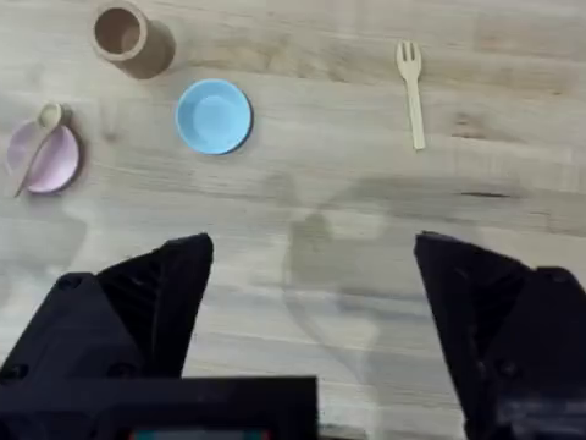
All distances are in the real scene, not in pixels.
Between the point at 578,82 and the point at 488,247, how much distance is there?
0.201m

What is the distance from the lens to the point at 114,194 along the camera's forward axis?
49.4 cm

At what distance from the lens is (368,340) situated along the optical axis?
1.592 ft

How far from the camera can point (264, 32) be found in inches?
18.85

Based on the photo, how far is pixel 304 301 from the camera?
48.8 centimetres

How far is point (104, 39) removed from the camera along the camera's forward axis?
1.454 ft

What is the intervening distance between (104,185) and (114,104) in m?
0.088

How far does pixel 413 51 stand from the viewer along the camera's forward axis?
46.9 centimetres

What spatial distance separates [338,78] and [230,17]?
0.134m

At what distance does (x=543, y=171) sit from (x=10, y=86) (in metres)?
0.582

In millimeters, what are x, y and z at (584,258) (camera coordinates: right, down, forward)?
(314, 42, 470)

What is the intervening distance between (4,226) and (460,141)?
1.654 feet

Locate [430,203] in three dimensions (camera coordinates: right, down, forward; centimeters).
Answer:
(14.8, -1.8, 47.6)

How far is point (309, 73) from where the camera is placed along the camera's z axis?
47.8 cm

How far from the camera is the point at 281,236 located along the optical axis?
0.487 m

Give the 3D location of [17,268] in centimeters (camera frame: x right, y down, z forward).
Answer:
(-30.1, 5.3, 50.2)

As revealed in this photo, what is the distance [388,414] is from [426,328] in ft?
0.342

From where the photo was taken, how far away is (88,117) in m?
0.490
